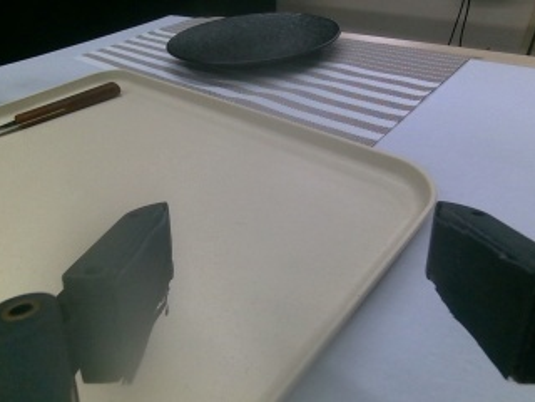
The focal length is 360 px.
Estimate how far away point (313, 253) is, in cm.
18.3
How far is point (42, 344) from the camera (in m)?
0.053
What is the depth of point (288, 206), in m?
0.212
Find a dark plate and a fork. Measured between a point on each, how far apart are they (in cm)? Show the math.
Dark plate: at (251, 39), depth ~ 46.9 cm
Fork: at (106, 91), depth ~ 36.0 cm
Difference in the image plane ~ 17.2 cm
Depth difference = 46.9 - 36.0 = 10.9 cm
Distance = sqrt(difference in the image plane**2 + depth difference**2) = sqrt(17.2**2 + 10.9**2) = 20.4 cm
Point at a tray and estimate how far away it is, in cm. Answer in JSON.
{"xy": [300, 206], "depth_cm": 21.1}
